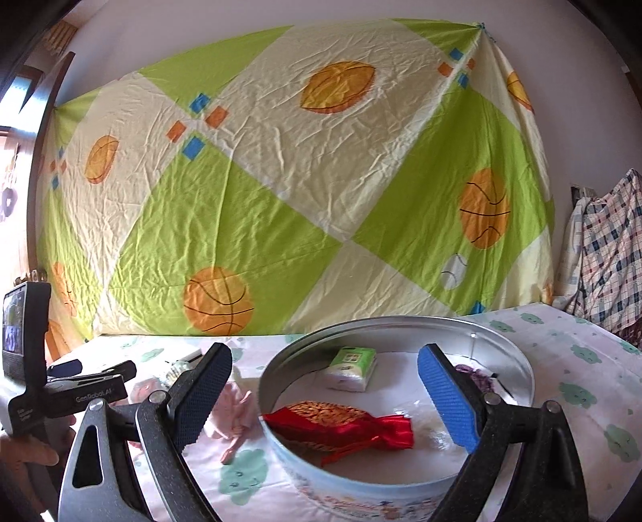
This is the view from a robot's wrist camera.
1. What depth would a depth sensor at the camera report for the tin located at (401, 481)?
approx. 5.3 inches
2. The spot at pixel (415, 333) is it farther from camera than the spot at pixel (139, 228)? Reply YES or NO.
NO
3. Which would the camera see as farther away: the spot at pixel (178, 314) or the spot at pixel (265, 71)?
the spot at pixel (178, 314)
4. The spot at pixel (139, 228) from the tin located at (401, 481), distance?
approx. 22.1 inches
